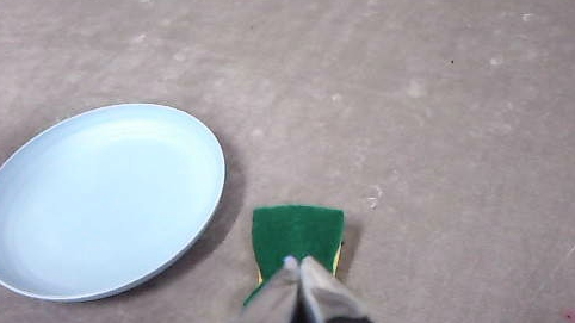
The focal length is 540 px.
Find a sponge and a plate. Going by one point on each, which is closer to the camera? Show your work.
Sponge: at (297, 230), depth ≈ 37.6 cm
Plate: at (106, 197), depth ≈ 45.1 cm
Depths: 37.6 < 45.1
Answer: sponge
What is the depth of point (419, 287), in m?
0.38
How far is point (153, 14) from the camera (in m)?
0.64
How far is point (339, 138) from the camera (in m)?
0.48
